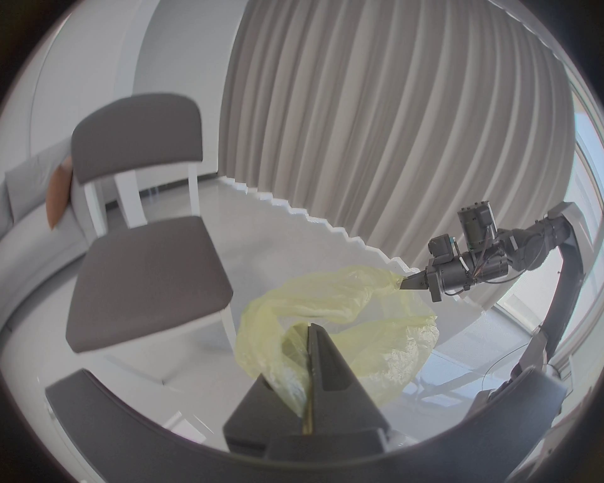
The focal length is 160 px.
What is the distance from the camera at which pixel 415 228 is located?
44.69 inches

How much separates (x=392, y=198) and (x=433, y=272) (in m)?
1.09

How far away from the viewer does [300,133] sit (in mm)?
1262

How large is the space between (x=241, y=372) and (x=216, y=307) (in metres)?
0.45

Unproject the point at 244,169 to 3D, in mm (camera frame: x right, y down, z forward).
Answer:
(-662, -821, 1691)

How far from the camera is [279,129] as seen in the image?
1348mm

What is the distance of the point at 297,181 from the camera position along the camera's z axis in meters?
1.43

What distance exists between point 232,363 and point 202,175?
2134 millimetres

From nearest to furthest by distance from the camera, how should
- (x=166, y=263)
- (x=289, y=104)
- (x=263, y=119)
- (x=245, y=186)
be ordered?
1. (x=166, y=263)
2. (x=289, y=104)
3. (x=263, y=119)
4. (x=245, y=186)

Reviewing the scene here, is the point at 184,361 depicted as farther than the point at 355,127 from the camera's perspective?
No

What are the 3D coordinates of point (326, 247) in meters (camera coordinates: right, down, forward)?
(0.192, 0.049, 1.306)

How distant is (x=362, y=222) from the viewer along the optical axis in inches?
53.07

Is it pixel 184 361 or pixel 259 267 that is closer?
pixel 184 361

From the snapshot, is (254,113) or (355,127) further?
(254,113)

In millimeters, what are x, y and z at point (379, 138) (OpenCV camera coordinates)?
(553, -743, 983)

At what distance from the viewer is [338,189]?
1.33m

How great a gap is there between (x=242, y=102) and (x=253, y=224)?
4.324ft

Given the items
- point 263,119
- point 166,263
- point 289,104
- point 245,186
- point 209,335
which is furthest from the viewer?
point 245,186

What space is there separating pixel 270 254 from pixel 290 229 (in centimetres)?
40.1

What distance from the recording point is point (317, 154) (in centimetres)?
130.3

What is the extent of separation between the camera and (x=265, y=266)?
100.9 cm

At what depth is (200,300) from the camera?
275mm

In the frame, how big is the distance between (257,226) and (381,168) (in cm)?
109.7
